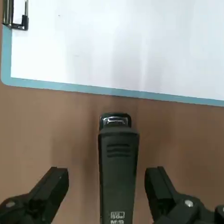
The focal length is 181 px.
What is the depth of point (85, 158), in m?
0.23
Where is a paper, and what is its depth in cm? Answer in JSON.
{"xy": [132, 46], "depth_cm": 21.6}
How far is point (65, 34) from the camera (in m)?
0.21
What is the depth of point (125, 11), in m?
0.21
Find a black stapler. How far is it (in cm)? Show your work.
Pixel: (118, 168)
Endpoints: (99, 168), (136, 168)
Size in pixels = 136 - 99 = 37 px
Real size ≈ 3.1 cm
Depth = focal length × real size / size in pixels = 181 × 3.1 / 37 = 15.2 cm
